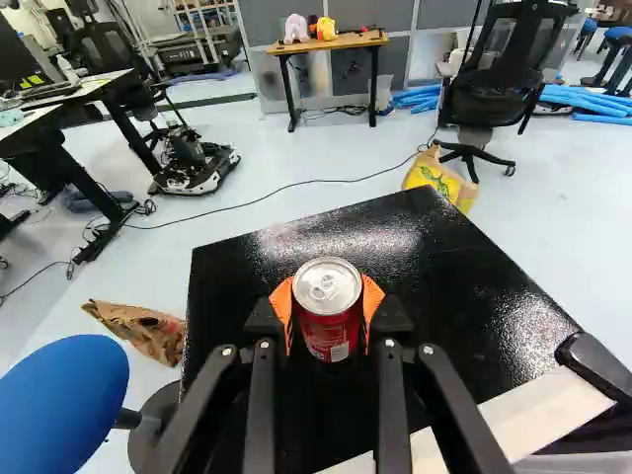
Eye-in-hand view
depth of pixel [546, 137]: 2.0 m
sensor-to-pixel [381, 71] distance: 2.5 m
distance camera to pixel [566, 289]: 1.1 m
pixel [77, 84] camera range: 1.4 m
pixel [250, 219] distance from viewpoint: 1.7 m
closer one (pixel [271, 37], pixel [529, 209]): pixel [529, 209]
